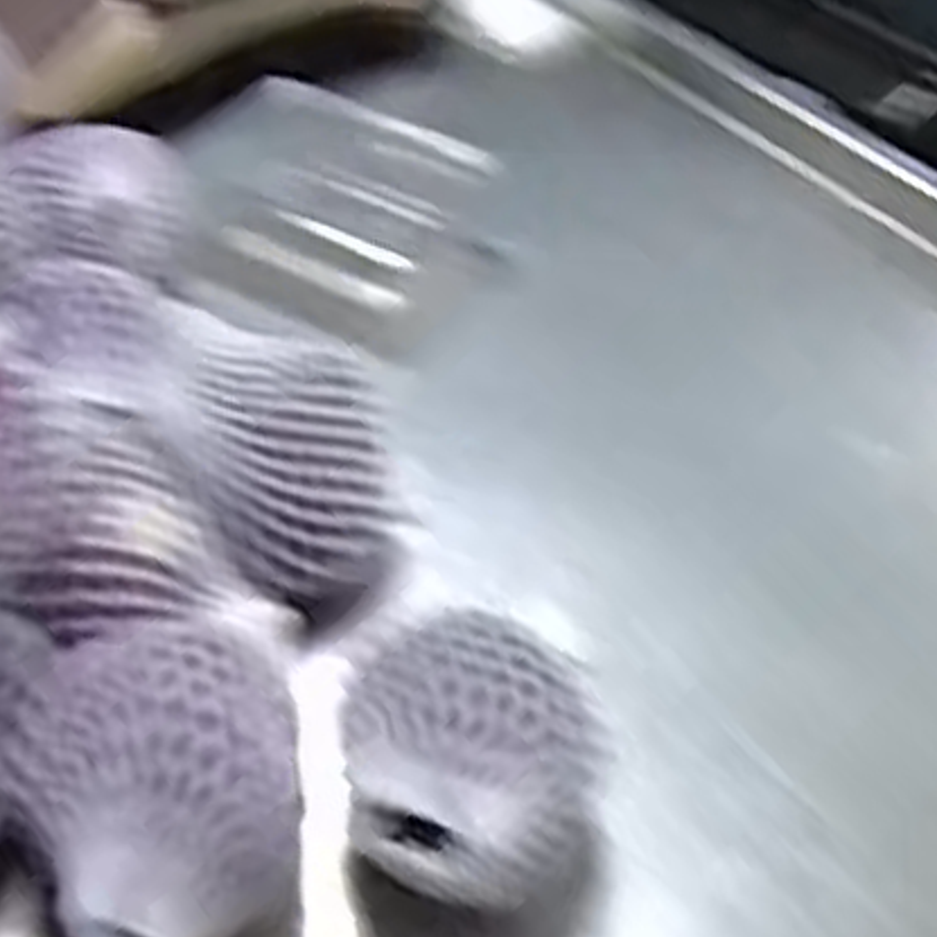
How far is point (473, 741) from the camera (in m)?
0.614
